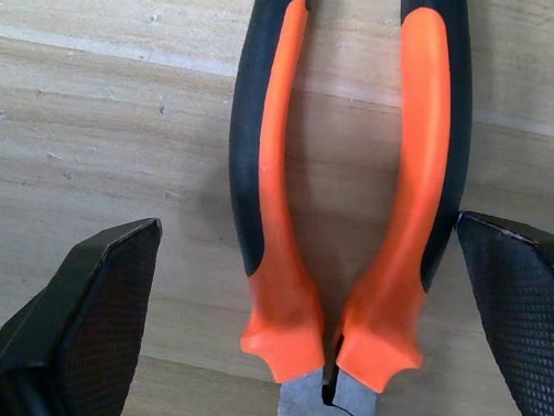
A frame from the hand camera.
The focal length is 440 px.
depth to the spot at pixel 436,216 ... 0.10 m
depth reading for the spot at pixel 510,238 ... 0.08 m
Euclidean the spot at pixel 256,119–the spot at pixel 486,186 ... 0.06 m
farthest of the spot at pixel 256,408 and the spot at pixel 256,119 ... the spot at pixel 256,408
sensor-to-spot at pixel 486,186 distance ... 0.11 m
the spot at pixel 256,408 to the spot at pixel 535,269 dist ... 0.09 m
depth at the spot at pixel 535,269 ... 0.07 m
